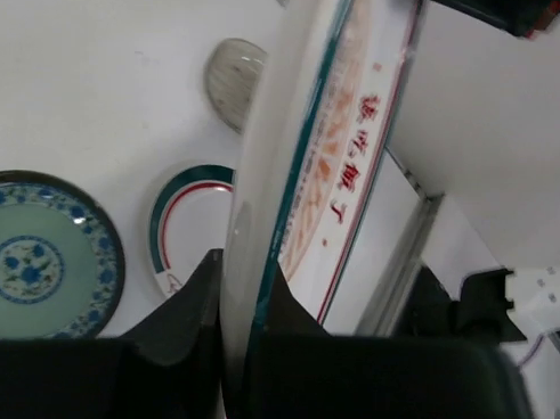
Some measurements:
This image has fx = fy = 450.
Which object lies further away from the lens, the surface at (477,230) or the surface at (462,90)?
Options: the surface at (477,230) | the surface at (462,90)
the surface at (477,230)
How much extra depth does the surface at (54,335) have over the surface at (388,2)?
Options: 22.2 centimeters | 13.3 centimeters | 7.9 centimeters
13.3 centimeters
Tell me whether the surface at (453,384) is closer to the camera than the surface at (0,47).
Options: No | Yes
Yes
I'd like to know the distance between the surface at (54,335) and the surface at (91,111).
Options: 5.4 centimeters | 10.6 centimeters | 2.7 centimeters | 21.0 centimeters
21.0 centimeters
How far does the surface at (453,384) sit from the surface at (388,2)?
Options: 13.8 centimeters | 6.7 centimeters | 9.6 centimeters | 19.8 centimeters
19.8 centimeters
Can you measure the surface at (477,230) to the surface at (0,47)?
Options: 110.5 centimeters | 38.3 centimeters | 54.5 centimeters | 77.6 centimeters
77.6 centimeters
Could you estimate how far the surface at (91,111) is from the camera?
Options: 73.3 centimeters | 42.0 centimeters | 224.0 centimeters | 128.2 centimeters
42.0 centimeters
